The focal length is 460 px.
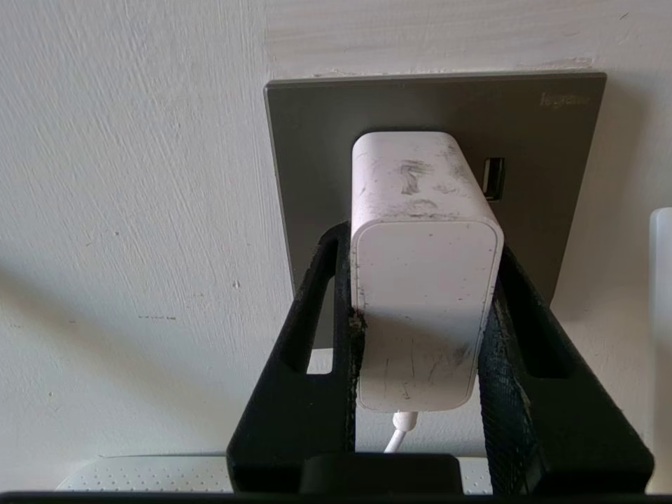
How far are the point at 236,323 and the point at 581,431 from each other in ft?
0.40

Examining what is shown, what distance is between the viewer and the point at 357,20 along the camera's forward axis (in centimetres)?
11.3

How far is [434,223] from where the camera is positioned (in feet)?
0.28

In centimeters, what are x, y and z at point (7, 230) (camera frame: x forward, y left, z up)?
(14.7, 10.0, 0.6)

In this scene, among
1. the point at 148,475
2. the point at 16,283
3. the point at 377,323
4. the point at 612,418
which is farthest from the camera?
the point at 148,475

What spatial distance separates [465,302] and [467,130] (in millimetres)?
48

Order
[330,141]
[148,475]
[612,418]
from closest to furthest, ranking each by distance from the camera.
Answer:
[612,418] < [330,141] < [148,475]

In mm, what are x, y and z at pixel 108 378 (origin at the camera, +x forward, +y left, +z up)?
(179, 86, -48)

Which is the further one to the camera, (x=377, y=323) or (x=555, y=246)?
(x=555, y=246)

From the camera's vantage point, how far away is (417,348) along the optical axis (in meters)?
0.10

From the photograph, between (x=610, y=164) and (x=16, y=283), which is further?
(x=16, y=283)

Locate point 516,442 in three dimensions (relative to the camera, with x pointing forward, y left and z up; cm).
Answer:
(7.4, -3.0, -3.2)

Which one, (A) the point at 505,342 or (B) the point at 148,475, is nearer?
(A) the point at 505,342

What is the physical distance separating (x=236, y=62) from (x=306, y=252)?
0.06m

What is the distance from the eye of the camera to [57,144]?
0.433 feet

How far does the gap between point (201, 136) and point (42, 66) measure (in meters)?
0.04

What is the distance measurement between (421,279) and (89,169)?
101 mm

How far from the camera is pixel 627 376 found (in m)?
0.18

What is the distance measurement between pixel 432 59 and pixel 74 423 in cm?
19.3

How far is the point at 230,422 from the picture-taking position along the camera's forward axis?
0.626ft

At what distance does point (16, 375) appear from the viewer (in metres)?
0.18

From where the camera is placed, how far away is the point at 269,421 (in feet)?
0.24

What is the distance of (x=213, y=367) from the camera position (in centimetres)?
17.5
